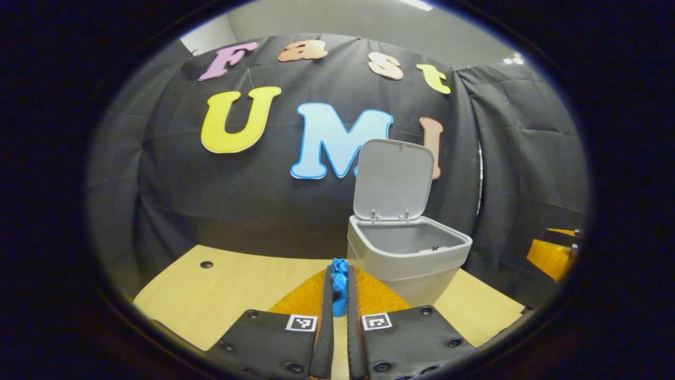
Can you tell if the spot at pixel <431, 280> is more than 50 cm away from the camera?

no

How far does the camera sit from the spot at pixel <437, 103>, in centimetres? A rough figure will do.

approximately 66 cm

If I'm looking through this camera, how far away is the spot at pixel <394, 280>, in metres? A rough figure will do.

approximately 0.22 m

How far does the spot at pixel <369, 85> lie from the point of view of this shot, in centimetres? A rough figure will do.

approximately 59 cm

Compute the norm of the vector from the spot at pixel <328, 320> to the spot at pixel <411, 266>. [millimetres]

approximately 195 mm

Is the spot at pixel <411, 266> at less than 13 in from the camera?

yes

